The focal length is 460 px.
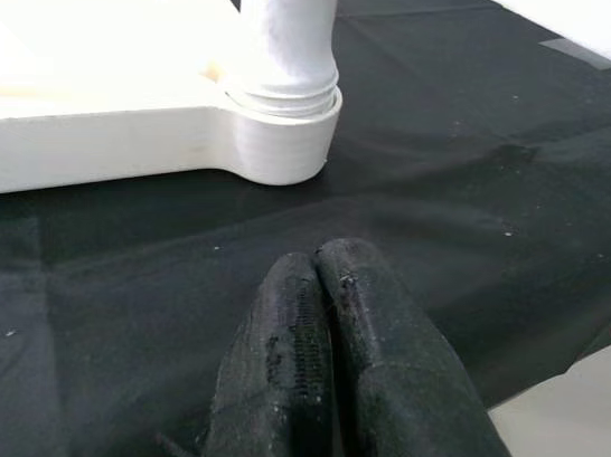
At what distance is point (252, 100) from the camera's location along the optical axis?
0.631ft

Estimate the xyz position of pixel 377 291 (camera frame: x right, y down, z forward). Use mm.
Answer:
(11, 10, 73)

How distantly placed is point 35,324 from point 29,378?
0.019 m

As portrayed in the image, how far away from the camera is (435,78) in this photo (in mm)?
330

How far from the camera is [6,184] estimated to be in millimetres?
183

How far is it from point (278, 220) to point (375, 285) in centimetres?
12.8

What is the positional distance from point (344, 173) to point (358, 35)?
7.47 inches

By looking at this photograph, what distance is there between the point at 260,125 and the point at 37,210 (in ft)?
0.321

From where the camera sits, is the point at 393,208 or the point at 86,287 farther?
the point at 393,208

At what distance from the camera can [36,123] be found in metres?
0.174

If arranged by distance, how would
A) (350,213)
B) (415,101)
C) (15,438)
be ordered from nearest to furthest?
(15,438) → (350,213) → (415,101)

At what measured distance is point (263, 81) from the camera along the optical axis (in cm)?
18.6

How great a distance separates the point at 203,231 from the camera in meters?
0.188

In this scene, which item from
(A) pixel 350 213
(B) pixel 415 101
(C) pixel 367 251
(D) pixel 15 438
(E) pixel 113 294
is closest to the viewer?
(C) pixel 367 251

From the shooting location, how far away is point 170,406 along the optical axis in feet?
0.443

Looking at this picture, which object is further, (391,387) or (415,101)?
(415,101)

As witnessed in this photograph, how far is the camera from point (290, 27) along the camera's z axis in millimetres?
173

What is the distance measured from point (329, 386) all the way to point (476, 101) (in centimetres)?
29.4

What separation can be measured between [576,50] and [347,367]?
0.456m

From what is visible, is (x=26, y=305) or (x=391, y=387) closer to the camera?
(x=391, y=387)

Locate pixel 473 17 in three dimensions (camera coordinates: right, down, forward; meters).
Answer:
(0.165, -0.208, 0.448)

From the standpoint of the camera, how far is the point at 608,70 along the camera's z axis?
38.5 centimetres

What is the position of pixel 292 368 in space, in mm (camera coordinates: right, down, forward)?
(-2, 19, 61)
